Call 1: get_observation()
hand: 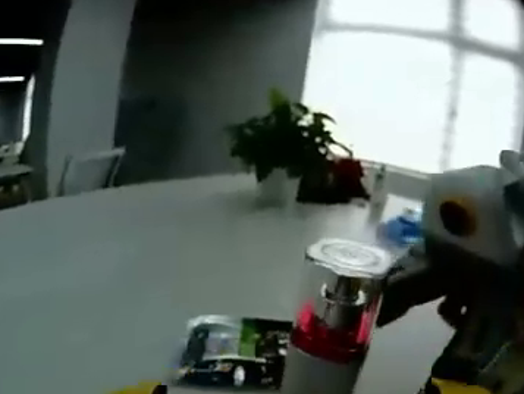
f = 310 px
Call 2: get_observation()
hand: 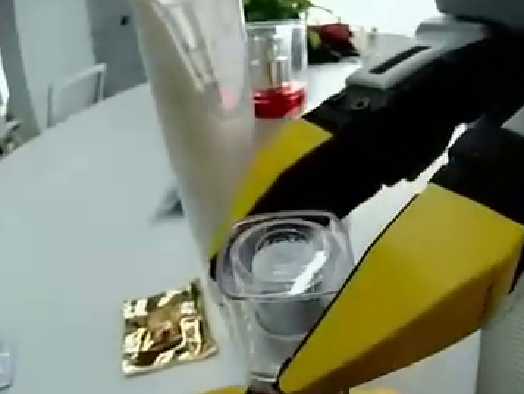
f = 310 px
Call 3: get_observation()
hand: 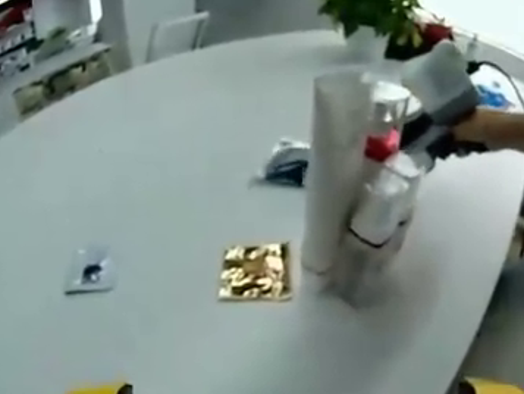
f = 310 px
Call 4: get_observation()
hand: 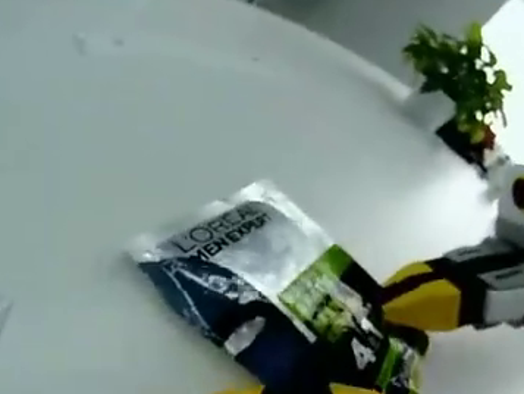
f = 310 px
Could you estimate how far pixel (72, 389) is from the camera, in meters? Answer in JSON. {"answer_m": 0.08}
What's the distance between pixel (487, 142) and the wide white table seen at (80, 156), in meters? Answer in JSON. {"answer_m": 1.44}
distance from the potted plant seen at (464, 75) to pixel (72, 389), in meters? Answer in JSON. {"answer_m": 0.94}
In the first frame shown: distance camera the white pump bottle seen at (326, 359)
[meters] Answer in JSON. {"answer_m": 0.12}
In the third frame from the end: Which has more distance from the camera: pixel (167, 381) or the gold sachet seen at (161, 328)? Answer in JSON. {"answer": "gold sachet seen at (161, 328)"}
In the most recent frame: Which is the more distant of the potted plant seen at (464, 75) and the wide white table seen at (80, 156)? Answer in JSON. {"answer": "potted plant"}
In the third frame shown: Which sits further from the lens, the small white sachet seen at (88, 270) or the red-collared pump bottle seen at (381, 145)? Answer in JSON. {"answer": "small white sachet"}
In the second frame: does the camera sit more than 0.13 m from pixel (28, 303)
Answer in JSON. {"answer": true}
